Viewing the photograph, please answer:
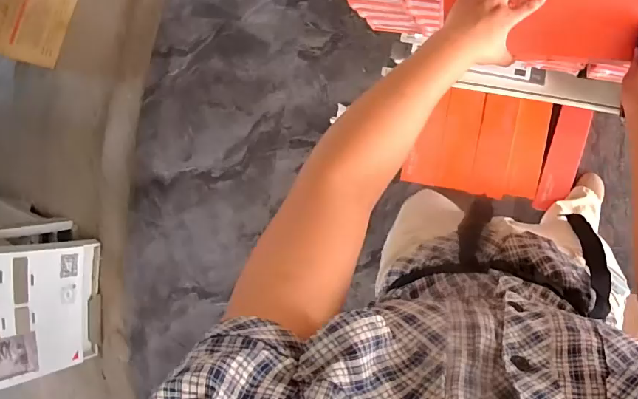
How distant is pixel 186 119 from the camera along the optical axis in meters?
1.697

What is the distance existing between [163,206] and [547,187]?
140.2cm

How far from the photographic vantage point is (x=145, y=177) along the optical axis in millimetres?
1776

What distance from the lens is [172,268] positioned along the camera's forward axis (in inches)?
68.33

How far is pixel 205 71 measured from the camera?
1.589 m

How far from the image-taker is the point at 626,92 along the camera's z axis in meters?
0.463

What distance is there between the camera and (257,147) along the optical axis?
1572mm

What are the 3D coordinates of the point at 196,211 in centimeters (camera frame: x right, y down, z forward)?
(-46.4, 5.4, 165.8)

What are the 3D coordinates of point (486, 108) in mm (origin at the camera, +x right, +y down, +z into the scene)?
(490, -267, 1247)

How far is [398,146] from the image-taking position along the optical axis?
418 millimetres

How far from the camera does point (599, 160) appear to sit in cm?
121.7

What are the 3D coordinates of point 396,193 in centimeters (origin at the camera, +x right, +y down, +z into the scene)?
(24.4, -1.8, 141.2)

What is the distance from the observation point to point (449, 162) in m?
1.307
